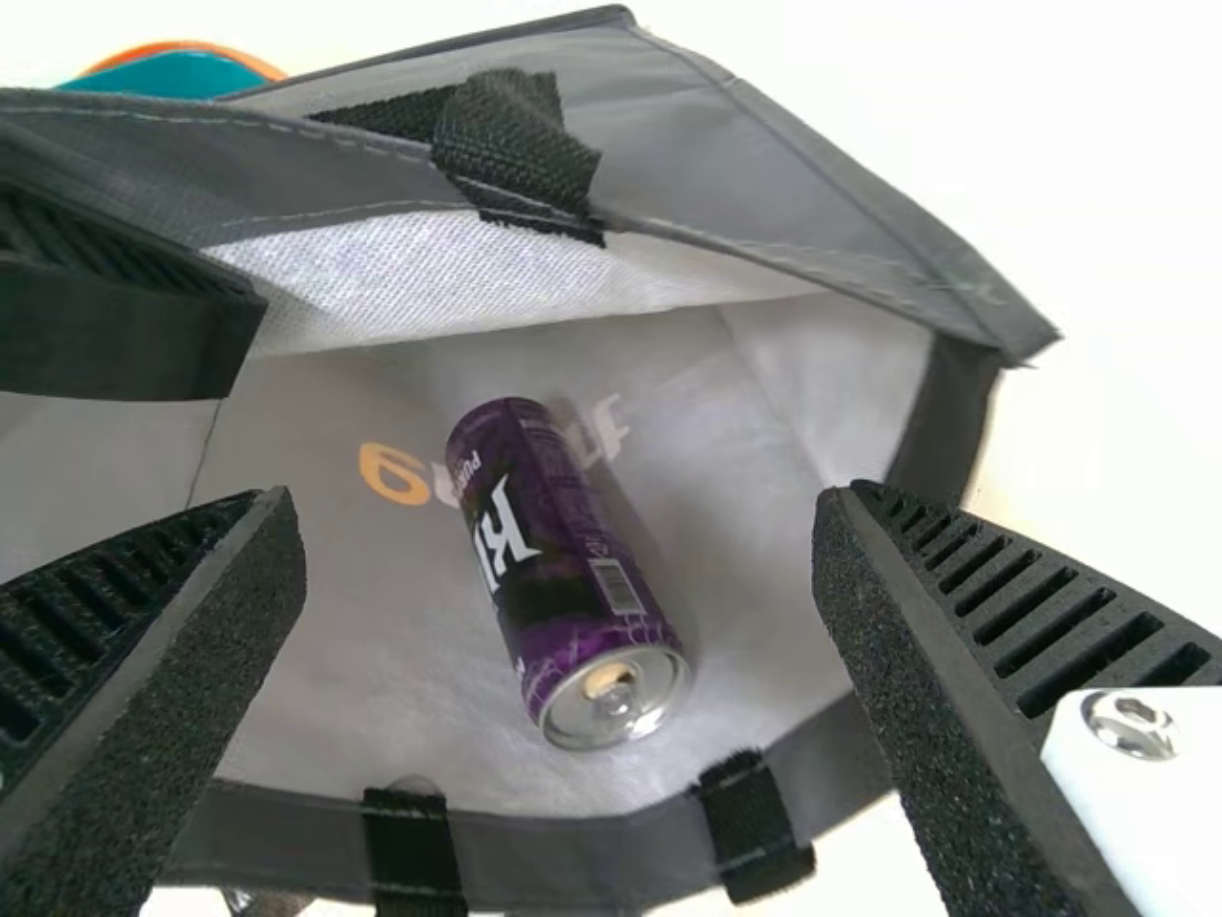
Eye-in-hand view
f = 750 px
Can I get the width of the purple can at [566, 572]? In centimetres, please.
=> 5.2 centimetres
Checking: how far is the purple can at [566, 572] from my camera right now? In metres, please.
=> 0.267 metres
